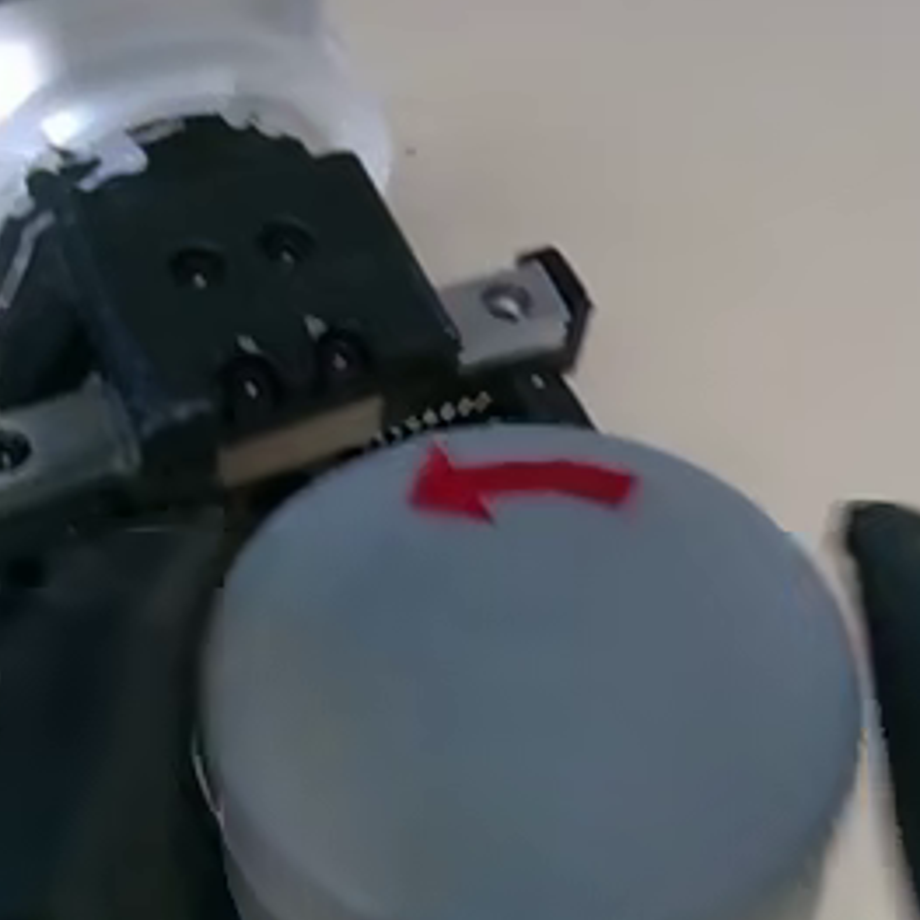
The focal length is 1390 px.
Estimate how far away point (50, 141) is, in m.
0.18
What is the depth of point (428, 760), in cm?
10.3
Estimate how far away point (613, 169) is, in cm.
51.3
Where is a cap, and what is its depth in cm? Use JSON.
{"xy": [529, 687], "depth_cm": 10.7}
